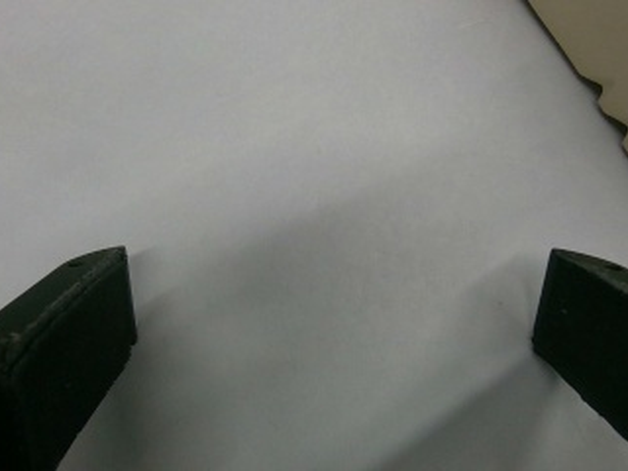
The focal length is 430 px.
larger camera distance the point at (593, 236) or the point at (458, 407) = point at (593, 236)
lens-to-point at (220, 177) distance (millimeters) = 135
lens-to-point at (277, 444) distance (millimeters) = 109
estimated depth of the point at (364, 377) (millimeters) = 95
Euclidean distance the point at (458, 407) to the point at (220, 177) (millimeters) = 94
